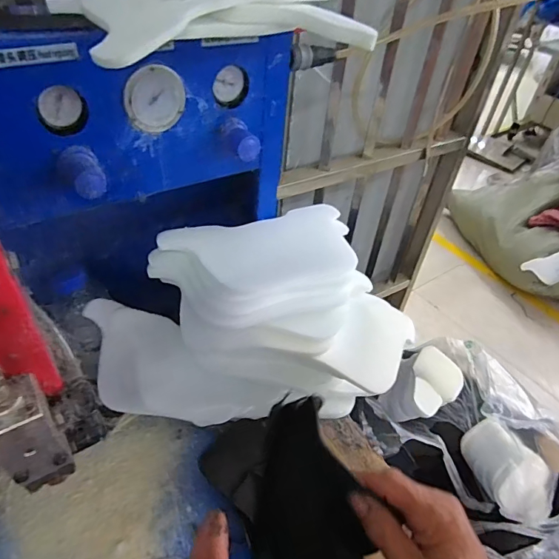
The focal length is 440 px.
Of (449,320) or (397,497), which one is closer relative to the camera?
(397,497)

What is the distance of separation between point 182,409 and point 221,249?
0.213 meters

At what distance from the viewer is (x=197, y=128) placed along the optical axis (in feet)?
1.480

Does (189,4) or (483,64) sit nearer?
(189,4)

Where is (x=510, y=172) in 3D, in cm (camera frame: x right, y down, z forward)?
(132.6, -61.1, 259.4)

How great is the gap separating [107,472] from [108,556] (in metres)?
0.098

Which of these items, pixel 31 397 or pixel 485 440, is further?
pixel 485 440

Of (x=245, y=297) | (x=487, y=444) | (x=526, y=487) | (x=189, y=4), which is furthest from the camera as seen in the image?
(x=487, y=444)

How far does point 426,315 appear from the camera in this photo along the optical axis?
1744 millimetres

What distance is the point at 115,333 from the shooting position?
1.826 feet

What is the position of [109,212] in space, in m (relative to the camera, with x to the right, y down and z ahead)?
(-0.229, -0.088, 0.584)

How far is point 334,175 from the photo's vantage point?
2.592ft

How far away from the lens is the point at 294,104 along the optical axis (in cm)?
70.8

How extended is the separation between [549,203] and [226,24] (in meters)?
1.938

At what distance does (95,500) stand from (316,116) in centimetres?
63.8

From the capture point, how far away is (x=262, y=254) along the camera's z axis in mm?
542

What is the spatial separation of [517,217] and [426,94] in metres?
1.327

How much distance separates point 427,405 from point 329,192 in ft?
1.482

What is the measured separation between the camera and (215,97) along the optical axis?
1.478 ft

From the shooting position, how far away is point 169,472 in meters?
0.524

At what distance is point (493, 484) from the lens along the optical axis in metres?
0.705

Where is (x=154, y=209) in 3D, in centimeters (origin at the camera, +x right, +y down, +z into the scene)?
(-17.7, -9.7, 61.4)

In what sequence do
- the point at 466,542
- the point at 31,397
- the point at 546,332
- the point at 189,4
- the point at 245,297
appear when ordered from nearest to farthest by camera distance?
the point at 31,397 < the point at 466,542 < the point at 189,4 < the point at 245,297 < the point at 546,332
